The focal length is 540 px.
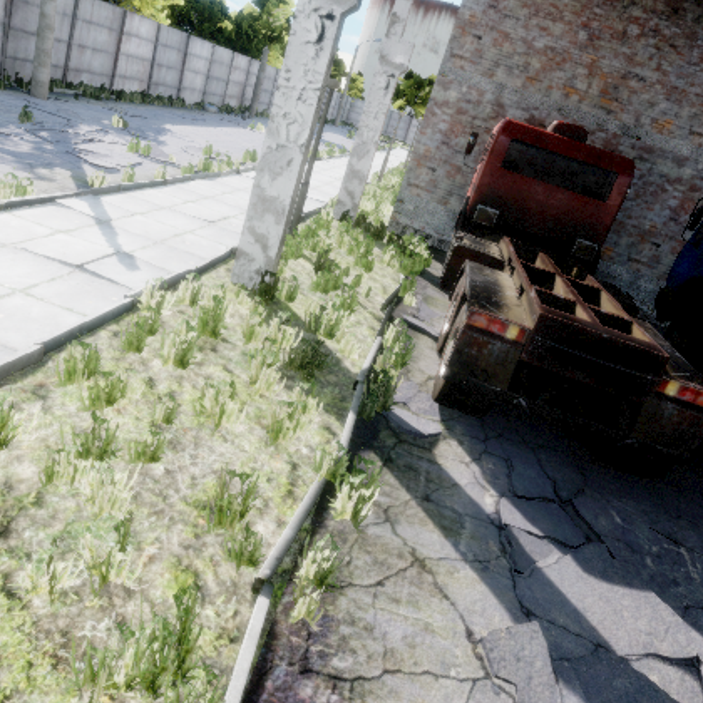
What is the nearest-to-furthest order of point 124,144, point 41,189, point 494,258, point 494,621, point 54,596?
point 54,596, point 494,621, point 494,258, point 41,189, point 124,144

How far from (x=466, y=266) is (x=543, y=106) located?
27.5 ft

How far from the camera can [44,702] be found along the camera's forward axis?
2.85 m

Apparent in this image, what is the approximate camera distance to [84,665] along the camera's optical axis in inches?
120

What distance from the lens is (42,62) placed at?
17.0 m

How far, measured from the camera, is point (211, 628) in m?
3.41

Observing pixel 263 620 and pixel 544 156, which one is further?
pixel 544 156

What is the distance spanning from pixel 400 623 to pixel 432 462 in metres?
1.95

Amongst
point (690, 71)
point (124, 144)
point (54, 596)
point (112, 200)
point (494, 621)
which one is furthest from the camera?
point (124, 144)

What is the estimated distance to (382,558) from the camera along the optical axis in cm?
427

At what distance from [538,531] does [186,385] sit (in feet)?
11.9

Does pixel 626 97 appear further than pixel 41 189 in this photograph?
Yes

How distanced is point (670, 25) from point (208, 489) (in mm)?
14763

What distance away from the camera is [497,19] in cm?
1260

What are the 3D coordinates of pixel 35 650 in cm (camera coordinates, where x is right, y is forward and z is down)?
(-162, 304, 152)

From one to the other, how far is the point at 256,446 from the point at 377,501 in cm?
118

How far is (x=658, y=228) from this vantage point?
13.8 meters

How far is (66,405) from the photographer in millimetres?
4723

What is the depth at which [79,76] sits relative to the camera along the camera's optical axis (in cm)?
2126

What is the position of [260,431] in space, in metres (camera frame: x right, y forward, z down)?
(-0.85, 5.20, 0.71)

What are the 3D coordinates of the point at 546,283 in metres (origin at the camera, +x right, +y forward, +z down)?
(2.89, 7.74, -1.03)

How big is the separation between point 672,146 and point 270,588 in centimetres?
1452

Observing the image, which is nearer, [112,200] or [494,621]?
[494,621]
